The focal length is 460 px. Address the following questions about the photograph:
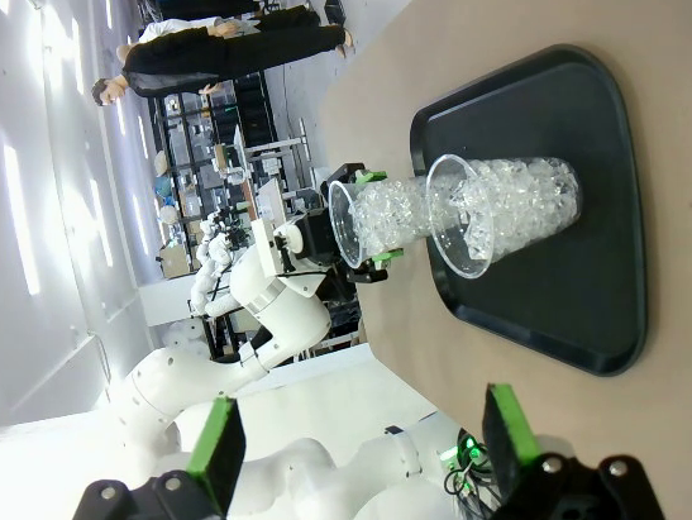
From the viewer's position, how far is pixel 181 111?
487.0 cm

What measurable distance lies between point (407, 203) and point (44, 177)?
3.957m

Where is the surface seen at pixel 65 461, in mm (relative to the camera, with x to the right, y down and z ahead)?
(-743, 541, 990)

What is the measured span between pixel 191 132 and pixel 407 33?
4.838 m

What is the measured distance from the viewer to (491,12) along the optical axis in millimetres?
402

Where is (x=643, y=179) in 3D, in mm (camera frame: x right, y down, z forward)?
(219, -59, 287)

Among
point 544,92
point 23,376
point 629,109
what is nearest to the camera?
point 629,109

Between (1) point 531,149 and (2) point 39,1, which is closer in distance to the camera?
(1) point 531,149

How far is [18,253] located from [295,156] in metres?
2.902

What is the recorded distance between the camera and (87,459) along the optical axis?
38.89 inches

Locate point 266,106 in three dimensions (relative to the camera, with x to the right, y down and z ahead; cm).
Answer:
(-89.3, -174.8, 500.8)

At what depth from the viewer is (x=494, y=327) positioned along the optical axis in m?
0.557

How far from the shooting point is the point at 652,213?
287 millimetres

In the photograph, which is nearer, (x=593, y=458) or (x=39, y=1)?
(x=593, y=458)

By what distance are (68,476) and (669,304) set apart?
51.04 inches

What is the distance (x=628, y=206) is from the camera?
0.312m

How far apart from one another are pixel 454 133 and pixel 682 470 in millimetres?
451

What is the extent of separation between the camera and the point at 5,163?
2.713 metres

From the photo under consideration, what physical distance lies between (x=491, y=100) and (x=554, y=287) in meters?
0.206

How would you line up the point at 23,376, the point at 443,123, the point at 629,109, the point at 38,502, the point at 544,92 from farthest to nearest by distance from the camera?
1. the point at 23,376
2. the point at 38,502
3. the point at 443,123
4. the point at 544,92
5. the point at 629,109

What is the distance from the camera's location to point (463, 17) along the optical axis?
45.5 cm

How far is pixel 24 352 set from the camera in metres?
2.653
